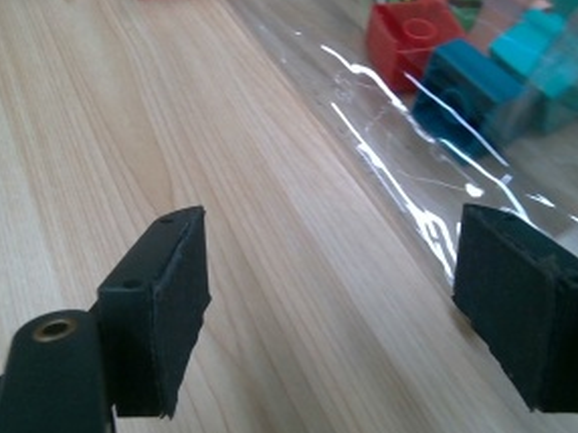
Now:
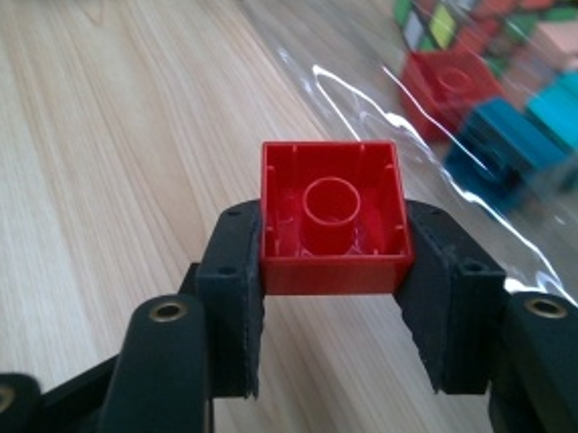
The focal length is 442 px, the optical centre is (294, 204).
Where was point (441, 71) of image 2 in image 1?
[406, 22]
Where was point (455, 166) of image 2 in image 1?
[423, 114]
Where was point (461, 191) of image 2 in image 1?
[429, 137]
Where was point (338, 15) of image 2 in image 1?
out of view
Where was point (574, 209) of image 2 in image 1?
[546, 151]
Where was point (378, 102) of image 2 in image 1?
[346, 57]
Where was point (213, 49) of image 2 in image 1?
[183, 18]
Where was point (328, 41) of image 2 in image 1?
[298, 5]
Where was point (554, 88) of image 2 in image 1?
[517, 27]
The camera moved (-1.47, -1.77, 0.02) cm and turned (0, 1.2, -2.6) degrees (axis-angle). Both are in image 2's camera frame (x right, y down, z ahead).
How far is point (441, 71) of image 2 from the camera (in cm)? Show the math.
Match in image 1: (406, 22)
Lens distortion: small
With the camera's turn undone = (406, 22) rotated by (0, -1.2, 2.6) degrees = (404, 28)
Disparity in y = 28 - 71 = -43 px
Pixels from centre = 28 - 204 = -176 px
Depth = (focal length * move down - pixels from centre * move ahead) / disparity = (442 * (-1.77) - (-176) * 0.02) / (-43) = (-782.34 - (-3.52)) / (-43) = -778.82 / (-43) = 18.1 cm
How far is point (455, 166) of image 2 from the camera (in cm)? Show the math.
Match in image 1: (423, 114)
Lens distortion: small
With the camera's turn undone = (423, 114) rotated by (0, -1.2, 2.6) degrees = (417, 120)
Disparity in y = 120 - 166 = -46 px
Pixels from centre = 120 - 204 = -84 px
Depth = (focal length * move down - pixels from centre * move ahead) / disparity = (442 * (-1.77) - (-84) * 0.02) / (-46) = (-782.34 - (-1.68)) / (-46) = -780.66 / (-46) = 17.0 cm
